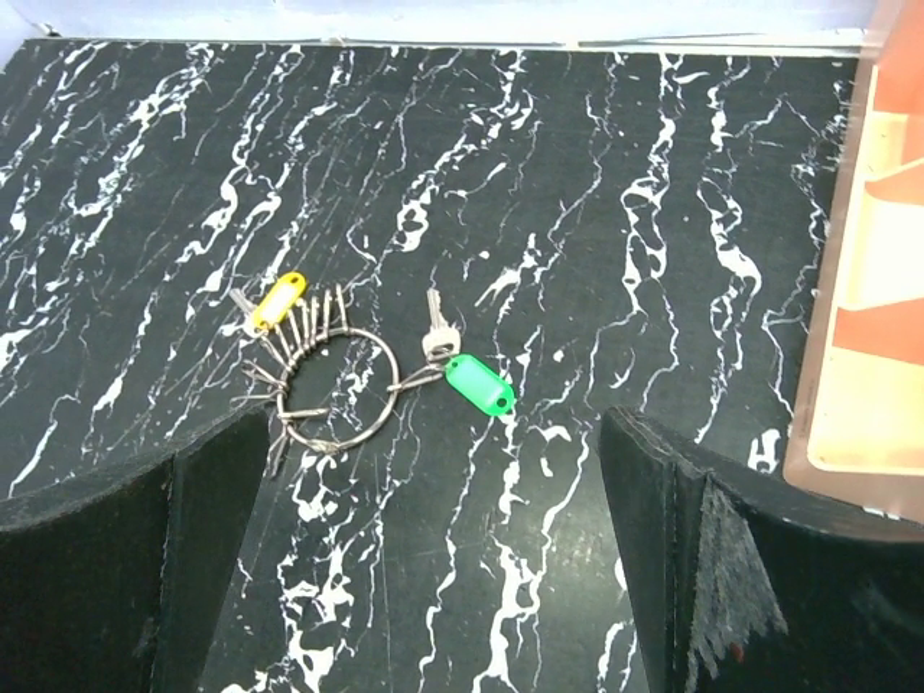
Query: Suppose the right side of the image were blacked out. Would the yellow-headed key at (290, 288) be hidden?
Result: no
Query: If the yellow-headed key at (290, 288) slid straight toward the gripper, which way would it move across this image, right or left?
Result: right
